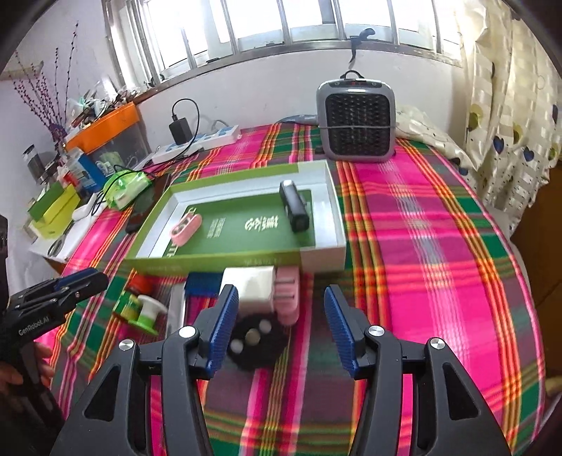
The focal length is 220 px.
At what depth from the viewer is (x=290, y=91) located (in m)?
0.47

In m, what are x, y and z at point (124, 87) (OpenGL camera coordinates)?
(-0.505, 0.482, -0.438)

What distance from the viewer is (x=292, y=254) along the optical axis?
0.17 meters

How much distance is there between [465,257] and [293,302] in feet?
0.60

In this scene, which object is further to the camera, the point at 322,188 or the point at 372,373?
the point at 322,188

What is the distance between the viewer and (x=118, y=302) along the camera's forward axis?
166 mm

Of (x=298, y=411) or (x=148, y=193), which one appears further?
(x=148, y=193)

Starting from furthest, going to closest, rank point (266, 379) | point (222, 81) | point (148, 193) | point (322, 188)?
point (222, 81), point (148, 193), point (322, 188), point (266, 379)

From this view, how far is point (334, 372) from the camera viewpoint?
13.0 cm

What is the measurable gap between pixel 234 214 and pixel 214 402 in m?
0.21

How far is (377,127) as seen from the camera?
253 millimetres

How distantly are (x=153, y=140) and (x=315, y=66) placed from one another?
1.887 feet

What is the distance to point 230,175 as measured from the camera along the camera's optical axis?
284mm

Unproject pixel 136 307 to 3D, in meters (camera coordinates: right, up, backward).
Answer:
(-0.143, -0.072, -0.173)

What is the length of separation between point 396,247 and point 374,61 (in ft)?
1.59

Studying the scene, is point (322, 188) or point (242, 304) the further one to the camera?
point (322, 188)

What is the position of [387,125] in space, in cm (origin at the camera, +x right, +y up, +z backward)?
(15.3, 15.6, -24.9)

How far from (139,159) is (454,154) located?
89.7 centimetres

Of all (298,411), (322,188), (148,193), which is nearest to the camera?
(298,411)

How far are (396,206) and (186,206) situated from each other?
0.29m

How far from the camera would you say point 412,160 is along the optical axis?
11.82 inches

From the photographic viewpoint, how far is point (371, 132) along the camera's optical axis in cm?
26.3

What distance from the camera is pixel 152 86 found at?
480 millimetres
